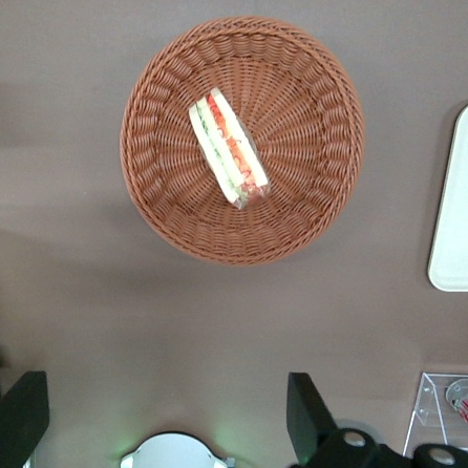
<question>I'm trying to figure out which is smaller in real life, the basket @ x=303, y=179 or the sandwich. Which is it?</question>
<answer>the sandwich</answer>
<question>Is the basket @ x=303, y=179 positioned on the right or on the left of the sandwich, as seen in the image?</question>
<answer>right</answer>
